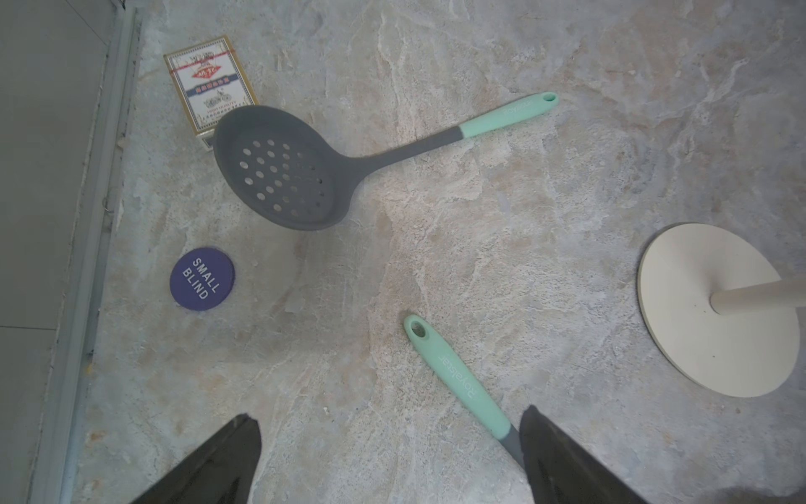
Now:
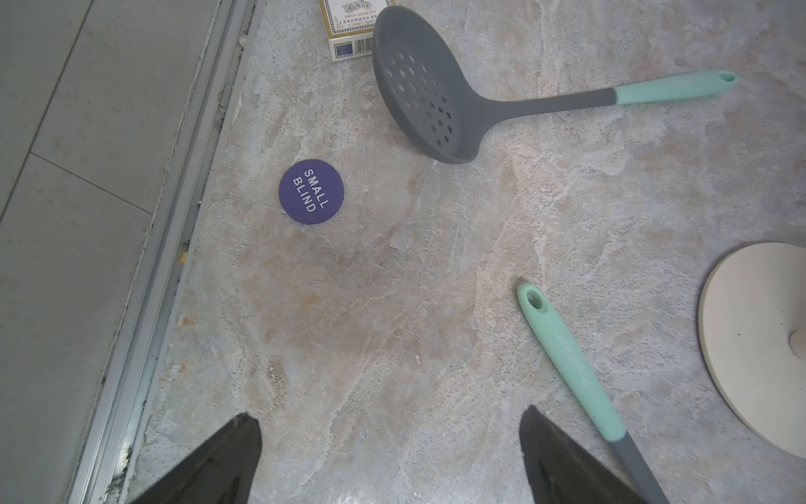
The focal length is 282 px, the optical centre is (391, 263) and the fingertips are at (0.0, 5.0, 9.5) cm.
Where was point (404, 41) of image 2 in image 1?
[258, 130]
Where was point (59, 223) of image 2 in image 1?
out of view
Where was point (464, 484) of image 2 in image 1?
out of view
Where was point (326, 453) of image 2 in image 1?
out of view
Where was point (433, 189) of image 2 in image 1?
[318, 249]
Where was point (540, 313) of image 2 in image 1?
[423, 341]
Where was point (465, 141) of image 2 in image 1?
[337, 201]
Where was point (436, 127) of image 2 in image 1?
[305, 197]
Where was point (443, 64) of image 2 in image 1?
[305, 137]
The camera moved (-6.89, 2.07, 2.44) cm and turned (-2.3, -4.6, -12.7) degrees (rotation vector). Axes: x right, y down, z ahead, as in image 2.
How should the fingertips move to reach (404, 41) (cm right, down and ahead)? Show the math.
Same point in image 1: (258, 130)
Lens distortion: small
Corrected for the turn = (258, 130) rotated by (2.3, 4.6, 12.7) degrees = (315, 97)
Parallax in x = 315 - 404 = -89 px
Pixels from centre = 315 - 391 = -76 px
Depth = (focal length * move right - pixels from centre * move ahead) / parallax = (282 * (-6.89) - (-76) * 2.44) / (-89) = (-1942.98 - (-185.44)) / (-89) = -1757.54 / (-89) = 19.7 cm
Right of the camera ~ 0.9 cm
Down from the camera ~ -14.6 cm
From the fingertips = (right, down, depth) - fingertips = (0.9, -14.6, 19.7) - (0.0, 5.0, 9.5) = (0.9, -19.6, 10.2) cm
Between the fingers? no
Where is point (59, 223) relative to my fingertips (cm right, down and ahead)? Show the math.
Same point in image 1: out of view, so can't triangulate
Depth by eye ~ 18.5 cm
Right of the camera = (x - centre x) * depth / focal length = (59 - 391) * 18.5 / 282 = -21.8 cm
Down from the camera = (y - centre y) * depth / focal length = (223 - 263) * 18.5 / 282 = -2.6 cm
From the fingertips = (right, down, depth) - fingertips = (-21.8, -2.6, 18.5) - (0.0, 5.0, 9.5) = (-21.8, -7.6, 9.0) cm
Between the fingers? no
